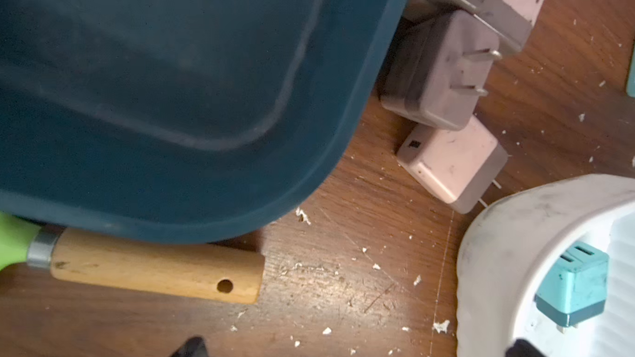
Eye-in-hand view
### Where does the blue bin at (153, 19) lie vertically with respect to the gripper's line of approach, according to the wrist camera?
A: down 7.7 cm
B: up 7.7 cm
B

### how far do I still have to push forward to be even with the blue bin
A: 7.3 cm
B: 4.5 cm
A

### how far do the fingers have to go forward to get to the plug at (571, 297)
A: 79.5 cm
B: 37.8 cm
C: 18.0 cm
D: 8.5 cm
D

### Lateral shift needed to align the end effector with the plug at (571, 297)?
A: left 14.8 cm
B: right 14.8 cm
B

### Align with the blue bin: left or right?
A: left
B: right
A

